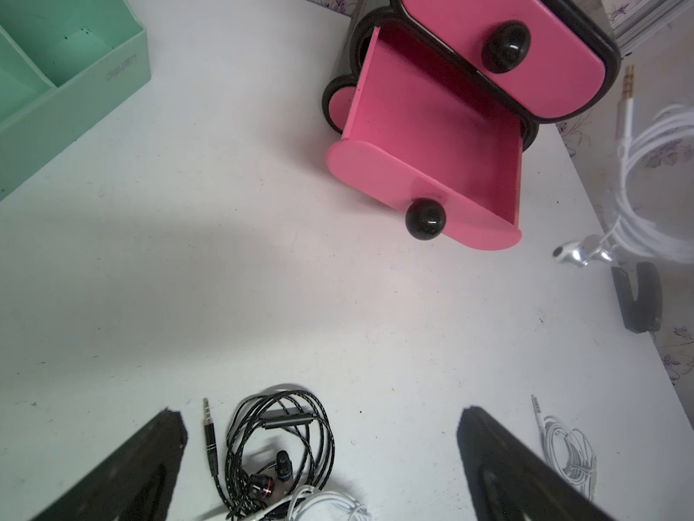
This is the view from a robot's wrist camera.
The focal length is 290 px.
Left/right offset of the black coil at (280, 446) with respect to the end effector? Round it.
3 cm left

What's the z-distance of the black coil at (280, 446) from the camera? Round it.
21 cm

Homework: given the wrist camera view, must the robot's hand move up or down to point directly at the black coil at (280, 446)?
down

